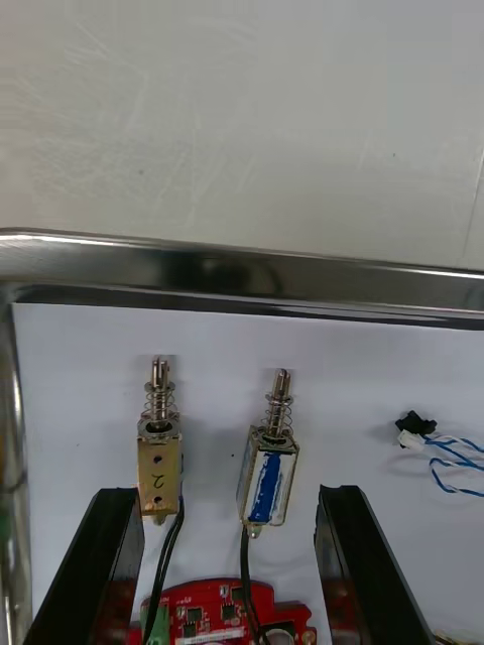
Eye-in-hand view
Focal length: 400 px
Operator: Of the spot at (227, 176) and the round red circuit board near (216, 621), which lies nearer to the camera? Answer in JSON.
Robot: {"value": "spot at (227, 176)"}
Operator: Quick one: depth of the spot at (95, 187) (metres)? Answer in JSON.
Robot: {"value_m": 0.116}
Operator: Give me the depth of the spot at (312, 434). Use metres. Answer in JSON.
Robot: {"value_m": 0.146}
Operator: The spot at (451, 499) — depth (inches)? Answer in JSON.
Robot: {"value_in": 6.5}
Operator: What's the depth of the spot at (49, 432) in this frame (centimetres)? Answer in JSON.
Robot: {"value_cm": 13.1}
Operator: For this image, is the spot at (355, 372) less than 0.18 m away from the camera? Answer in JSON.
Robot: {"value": true}
